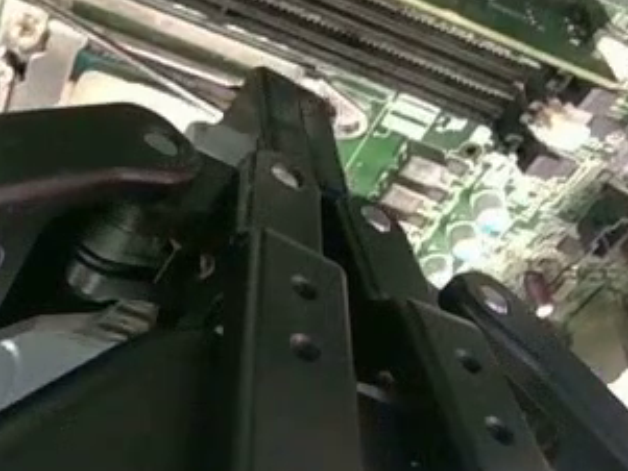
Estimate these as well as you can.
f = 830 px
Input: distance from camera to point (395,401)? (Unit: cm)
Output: 9.9 cm.
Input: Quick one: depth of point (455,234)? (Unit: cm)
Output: 23.2 cm.
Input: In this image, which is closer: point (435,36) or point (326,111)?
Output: Point (326,111).
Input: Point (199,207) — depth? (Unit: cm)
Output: 11.5 cm.
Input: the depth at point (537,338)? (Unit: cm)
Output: 12.3 cm.
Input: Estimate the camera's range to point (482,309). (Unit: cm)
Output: 12.3 cm.
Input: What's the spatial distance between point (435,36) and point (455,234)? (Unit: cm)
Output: 6.2 cm.
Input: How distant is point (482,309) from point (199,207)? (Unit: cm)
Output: 4.3 cm.
